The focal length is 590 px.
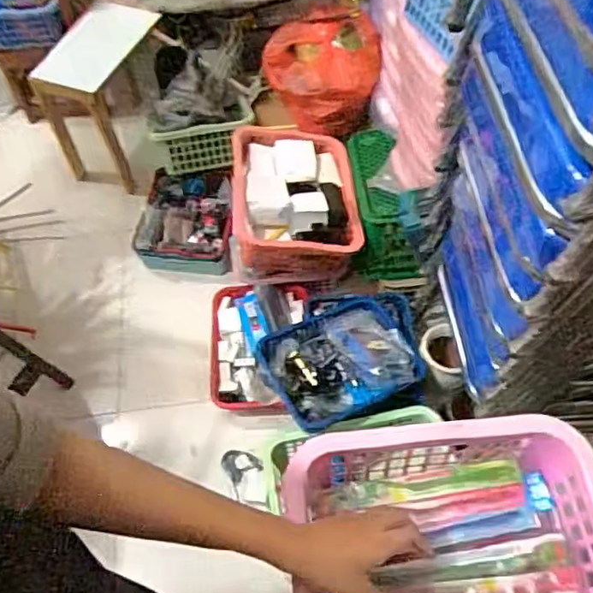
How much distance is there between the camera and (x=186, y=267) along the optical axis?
1.743 meters

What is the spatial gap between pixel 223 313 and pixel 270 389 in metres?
0.264

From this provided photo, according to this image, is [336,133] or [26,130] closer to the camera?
[336,133]

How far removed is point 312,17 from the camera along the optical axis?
1.712 meters

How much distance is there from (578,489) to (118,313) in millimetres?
1360

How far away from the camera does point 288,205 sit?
1.505 m

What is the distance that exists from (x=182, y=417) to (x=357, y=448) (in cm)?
101.7

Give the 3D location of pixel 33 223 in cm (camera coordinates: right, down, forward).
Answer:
(-71.6, -19.8, 159.6)

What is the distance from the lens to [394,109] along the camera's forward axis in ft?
5.416

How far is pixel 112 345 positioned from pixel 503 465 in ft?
4.049

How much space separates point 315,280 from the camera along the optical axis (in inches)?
62.12

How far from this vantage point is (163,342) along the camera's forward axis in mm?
1656

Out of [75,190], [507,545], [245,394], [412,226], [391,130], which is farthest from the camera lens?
[75,190]

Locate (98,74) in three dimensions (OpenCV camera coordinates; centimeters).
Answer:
(-57.8, -64.8, 170.6)

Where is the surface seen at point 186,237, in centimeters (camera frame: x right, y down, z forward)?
(-32.3, -17.3, 172.2)

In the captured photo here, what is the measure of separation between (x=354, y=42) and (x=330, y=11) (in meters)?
0.109

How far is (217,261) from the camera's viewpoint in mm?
1715

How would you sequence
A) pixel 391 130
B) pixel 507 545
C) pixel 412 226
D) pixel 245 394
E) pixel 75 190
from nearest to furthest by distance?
pixel 507 545, pixel 412 226, pixel 245 394, pixel 391 130, pixel 75 190

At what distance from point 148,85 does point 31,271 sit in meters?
0.634

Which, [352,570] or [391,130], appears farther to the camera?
[391,130]

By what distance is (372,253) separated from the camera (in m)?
1.515

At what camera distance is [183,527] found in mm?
509

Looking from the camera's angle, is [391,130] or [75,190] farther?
[75,190]
